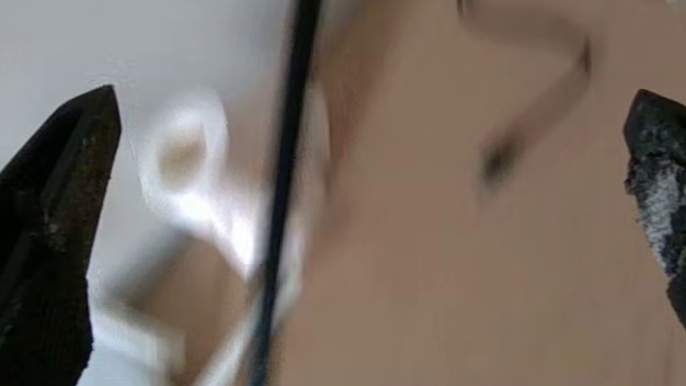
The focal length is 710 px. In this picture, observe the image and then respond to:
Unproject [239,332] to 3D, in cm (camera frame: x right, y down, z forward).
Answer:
(-6.9, 9.3, 48.9)

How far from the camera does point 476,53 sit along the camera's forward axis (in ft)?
1.486

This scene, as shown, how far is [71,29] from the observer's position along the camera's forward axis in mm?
431

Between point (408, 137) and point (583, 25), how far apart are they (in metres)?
0.125

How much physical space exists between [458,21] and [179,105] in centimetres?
19.9

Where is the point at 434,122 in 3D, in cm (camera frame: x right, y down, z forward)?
(5.8, -4.6, 45.5)

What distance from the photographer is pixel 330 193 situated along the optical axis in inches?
19.10

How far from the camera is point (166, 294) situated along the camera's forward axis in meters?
0.554

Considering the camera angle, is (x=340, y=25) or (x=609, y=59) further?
(x=340, y=25)

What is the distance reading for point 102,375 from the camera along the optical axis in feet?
1.697

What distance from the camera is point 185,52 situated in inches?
18.86

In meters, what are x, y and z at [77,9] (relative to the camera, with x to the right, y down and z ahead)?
(-0.163, -0.113, 0.427)

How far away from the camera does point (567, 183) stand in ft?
1.255

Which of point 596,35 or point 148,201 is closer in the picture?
point 596,35

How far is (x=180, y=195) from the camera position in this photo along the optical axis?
432 millimetres

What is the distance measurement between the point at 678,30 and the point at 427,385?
228mm

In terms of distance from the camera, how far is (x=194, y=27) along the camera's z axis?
47.4 centimetres

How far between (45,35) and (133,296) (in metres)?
0.215

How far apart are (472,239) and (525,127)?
0.231 ft

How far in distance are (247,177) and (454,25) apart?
0.569 ft

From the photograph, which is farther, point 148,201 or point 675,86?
point 148,201
